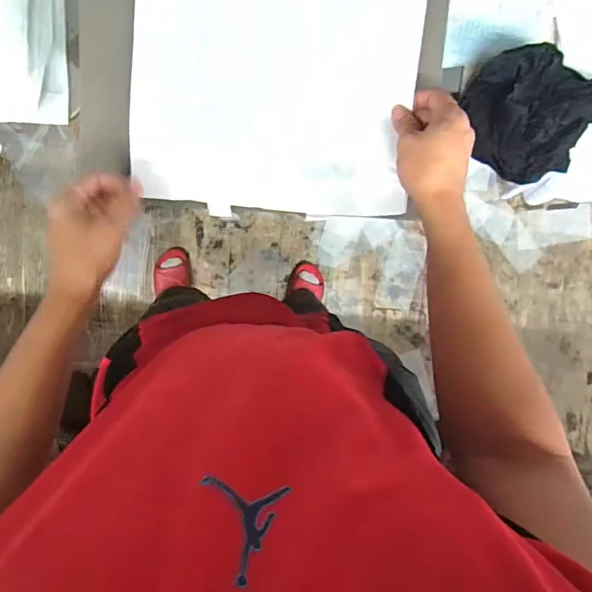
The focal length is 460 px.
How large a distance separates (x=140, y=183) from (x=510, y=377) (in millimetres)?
392

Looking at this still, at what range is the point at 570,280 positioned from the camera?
60.23 inches

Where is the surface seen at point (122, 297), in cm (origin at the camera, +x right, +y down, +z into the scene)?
(-53.0, 0.5, 134.1)

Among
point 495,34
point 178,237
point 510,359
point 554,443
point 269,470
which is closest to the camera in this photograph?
point 269,470

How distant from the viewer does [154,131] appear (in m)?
0.48

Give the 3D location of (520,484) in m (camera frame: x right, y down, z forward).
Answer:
(0.170, 0.146, 0.370)

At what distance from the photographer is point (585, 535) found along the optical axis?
326 millimetres

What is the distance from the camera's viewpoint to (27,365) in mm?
365

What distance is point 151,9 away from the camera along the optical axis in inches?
18.42

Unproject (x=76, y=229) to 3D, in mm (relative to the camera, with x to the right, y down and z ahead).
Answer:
(-191, -57, 381)

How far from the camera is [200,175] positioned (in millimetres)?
499

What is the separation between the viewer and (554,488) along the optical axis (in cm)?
35.1

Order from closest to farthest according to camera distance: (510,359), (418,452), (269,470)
(269,470) < (418,452) < (510,359)

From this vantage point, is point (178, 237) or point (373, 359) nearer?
point (373, 359)

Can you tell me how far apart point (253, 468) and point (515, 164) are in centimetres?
59.6

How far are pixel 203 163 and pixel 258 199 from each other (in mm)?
73

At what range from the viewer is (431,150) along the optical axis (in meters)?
0.45

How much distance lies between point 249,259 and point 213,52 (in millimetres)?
886

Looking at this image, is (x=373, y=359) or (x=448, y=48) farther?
(x=448, y=48)

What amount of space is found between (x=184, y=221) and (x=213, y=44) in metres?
0.87

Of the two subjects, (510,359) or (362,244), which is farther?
(362,244)

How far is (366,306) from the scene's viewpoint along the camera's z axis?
146.6cm

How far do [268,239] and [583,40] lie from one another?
34.56 inches
